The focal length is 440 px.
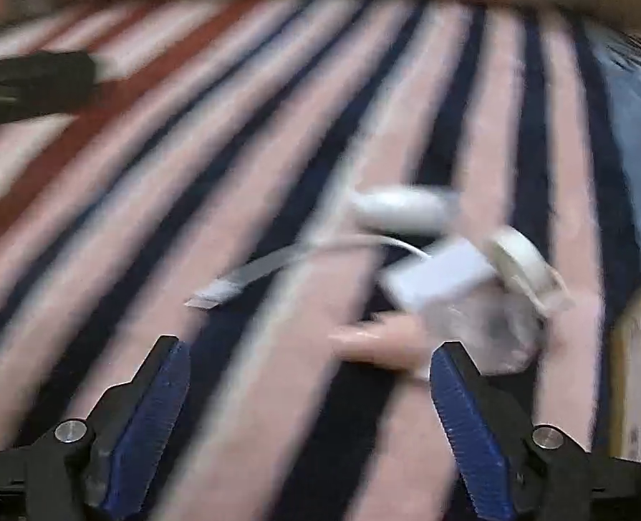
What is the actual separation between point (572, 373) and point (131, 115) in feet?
1.26

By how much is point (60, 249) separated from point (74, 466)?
0.783 ft

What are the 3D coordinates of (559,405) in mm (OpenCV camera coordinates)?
(113, 70, 180)

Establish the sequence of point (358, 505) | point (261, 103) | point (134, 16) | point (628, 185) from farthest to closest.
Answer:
point (134, 16) > point (261, 103) > point (628, 185) > point (358, 505)

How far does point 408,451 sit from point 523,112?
0.28m

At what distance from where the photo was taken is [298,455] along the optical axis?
17.9cm

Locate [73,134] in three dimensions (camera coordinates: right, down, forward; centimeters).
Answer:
(-22.4, -11.2, 34.4)

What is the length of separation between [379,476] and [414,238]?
13.3 centimetres

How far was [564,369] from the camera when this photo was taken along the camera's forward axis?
0.625 feet

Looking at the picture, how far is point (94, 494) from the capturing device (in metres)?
0.06

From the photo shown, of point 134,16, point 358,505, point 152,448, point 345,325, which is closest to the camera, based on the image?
point 152,448

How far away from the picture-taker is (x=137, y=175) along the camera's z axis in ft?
0.98

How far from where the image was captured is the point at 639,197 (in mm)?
253

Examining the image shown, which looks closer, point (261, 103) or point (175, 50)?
point (261, 103)

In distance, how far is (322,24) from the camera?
0.45m

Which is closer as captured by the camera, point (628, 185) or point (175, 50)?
point (628, 185)

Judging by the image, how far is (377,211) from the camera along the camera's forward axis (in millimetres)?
250

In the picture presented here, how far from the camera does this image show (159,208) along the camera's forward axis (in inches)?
10.87

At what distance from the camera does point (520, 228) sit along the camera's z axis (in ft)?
0.81

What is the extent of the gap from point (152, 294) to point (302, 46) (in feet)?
1.01

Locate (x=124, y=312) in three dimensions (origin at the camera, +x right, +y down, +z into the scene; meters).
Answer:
(-0.109, 0.030, 0.228)

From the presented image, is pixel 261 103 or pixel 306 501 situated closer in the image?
pixel 306 501

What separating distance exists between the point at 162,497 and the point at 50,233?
0.658 ft
